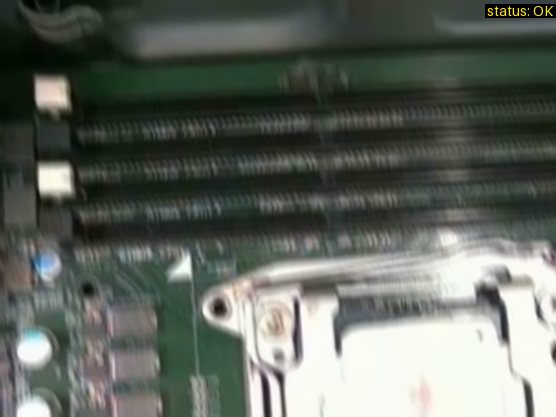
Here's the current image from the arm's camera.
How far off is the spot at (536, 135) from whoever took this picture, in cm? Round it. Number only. 19
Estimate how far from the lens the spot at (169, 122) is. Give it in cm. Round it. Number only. 18
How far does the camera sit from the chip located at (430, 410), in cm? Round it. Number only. 17
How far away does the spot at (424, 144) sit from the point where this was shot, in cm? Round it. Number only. 19
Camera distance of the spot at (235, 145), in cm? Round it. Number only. 18
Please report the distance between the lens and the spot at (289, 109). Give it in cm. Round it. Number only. 19
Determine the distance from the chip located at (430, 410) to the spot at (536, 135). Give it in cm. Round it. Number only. 8
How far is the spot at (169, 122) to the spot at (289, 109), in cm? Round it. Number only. 3
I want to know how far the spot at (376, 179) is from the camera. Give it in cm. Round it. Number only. 19
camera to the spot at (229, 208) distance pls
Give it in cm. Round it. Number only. 18
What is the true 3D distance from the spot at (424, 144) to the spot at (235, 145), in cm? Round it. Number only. 5
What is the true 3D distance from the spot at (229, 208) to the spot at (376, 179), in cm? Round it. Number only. 4
